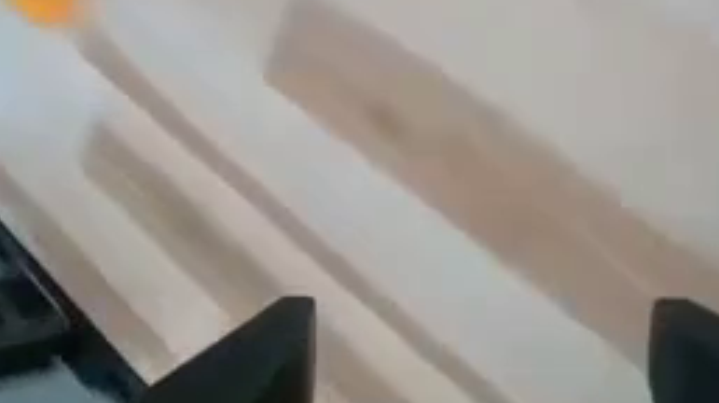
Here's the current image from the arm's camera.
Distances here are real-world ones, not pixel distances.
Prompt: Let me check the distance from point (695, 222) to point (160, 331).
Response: 227 mm

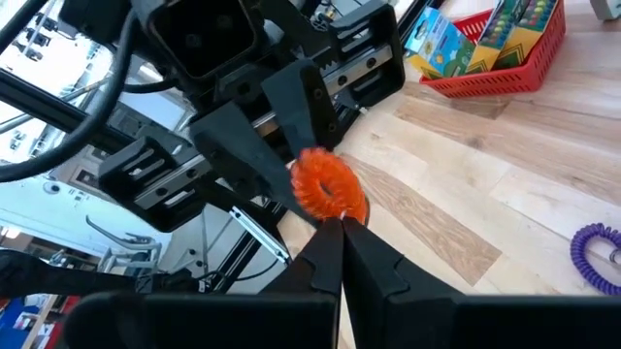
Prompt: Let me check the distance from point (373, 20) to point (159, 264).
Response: 3702 mm

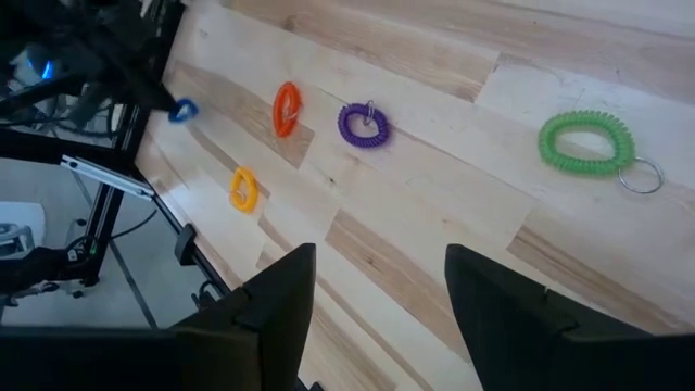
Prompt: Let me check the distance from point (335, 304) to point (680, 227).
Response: 269 mm

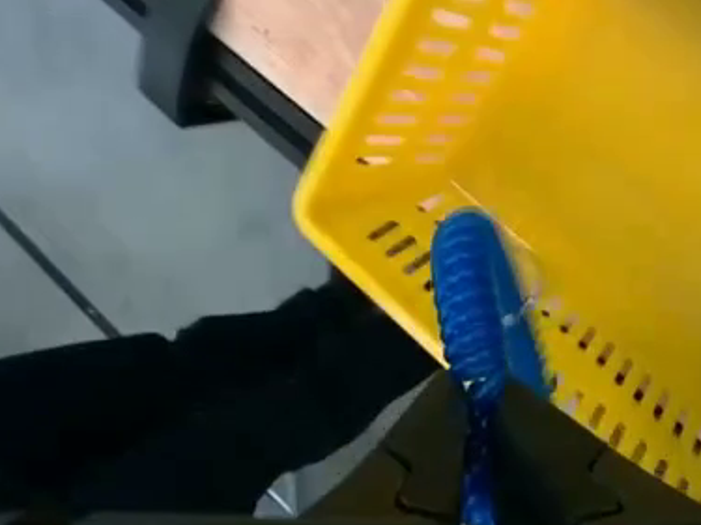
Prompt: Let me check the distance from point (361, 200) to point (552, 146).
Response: 59 mm

